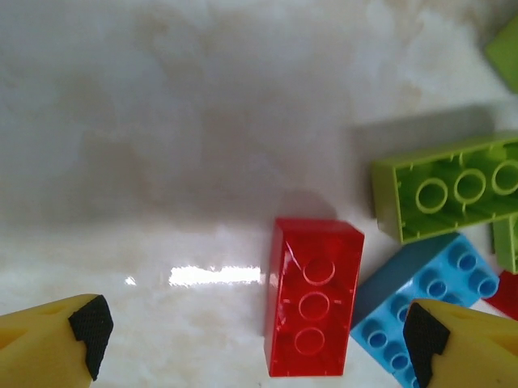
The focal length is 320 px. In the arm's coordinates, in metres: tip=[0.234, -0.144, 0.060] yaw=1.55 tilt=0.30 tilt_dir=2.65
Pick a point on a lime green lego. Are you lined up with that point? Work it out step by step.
Lime green lego: at (503, 50)
Where the gripper would land: (240, 253)
Error right in the picture ≈ 0.102 m
Error up in the picture ≈ 0.085 m
Picture right, in the arm's axes = (cos(yaw), sin(yaw)) = (cos(1.55), sin(1.55)) = (0.021, 1.000)
Picture up, in the arm's axes = (-sin(yaw), cos(yaw)) = (-1.000, 0.021)
Move = error right · picture right + error up · picture up = 0.102 · (0.021, 1.000) + 0.085 · (-1.000, 0.021) = (-0.083, 0.104) m
New position = tip + move = (0.234, -0.144) + (-0.083, 0.104) = (0.151, -0.040) m
Length of the move = √((-0.083)² + 0.104²) = 0.133 m
Lined up (within 0.02 m)? 0.133 ≥ 0.02, so no
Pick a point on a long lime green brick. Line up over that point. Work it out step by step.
Long lime green brick: at (435, 191)
Where the gripper would land: (240, 253)
Error right in the picture ≈ 0.076 m
Error up in the picture ≈ 0.030 m
Picture right, in the arm's axes = (cos(yaw), sin(yaw)) = (cos(1.55), sin(1.55)) = (0.021, 1.000)
Picture up, in the arm's axes = (-sin(yaw), cos(yaw)) = (-1.000, 0.021)
Move = error right · picture right + error up · picture up = 0.076 · (0.021, 1.000) + 0.030 · (-1.000, 0.021) = (-0.028, 0.077) m
New position = tip + move = (0.234, -0.144) + (-0.028, 0.077) = (0.206, -0.067) m
Length of the move = √((-0.028)² + 0.077²) = 0.082 m
Lined up to begin with (within 0.02 m)? 0.082 ≥ 0.02, so no
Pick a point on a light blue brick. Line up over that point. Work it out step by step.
Light blue brick: at (443, 268)
Where the gripper would land: (240, 253)
Error right in the picture ≈ 0.084 m
Error up in the picture ≈ -0.003 m
Picture right, in the arm's axes = (cos(yaw), sin(yaw)) = (cos(1.55), sin(1.55)) = (0.021, 1.000)
Picture up, in the arm's axes = (-sin(yaw), cos(yaw)) = (-1.000, 0.021)
Move = error right · picture right + error up · picture up = 0.084 · (0.021, 1.000) + (-0.003) · (-1.000, 0.021) = (0.005, 0.084) m
New position = tip + move = (0.234, -0.144) + (0.005, 0.084) = (0.239, -0.060) m
Length of the move = √(0.005² + 0.084²) = 0.084 m
Lined up to begin with (within 0.02 m)? 0.084 ≥ 0.02, so no
